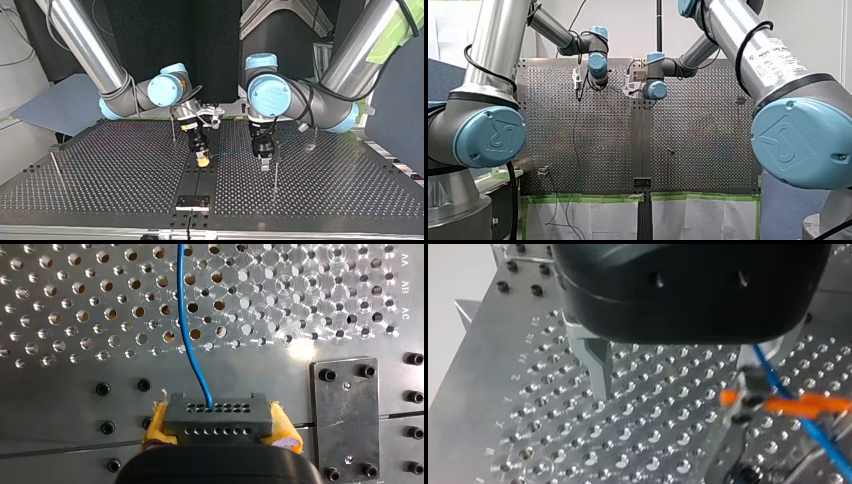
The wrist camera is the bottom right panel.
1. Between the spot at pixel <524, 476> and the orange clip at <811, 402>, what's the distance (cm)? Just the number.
19.6
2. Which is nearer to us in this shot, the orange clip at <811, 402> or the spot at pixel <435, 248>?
orange clip at <811, 402>
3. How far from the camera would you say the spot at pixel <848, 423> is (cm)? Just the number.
8.0
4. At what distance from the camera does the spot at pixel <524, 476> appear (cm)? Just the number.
23.2
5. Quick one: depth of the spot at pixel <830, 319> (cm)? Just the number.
34.4
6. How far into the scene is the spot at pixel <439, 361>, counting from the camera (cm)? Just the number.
31.2
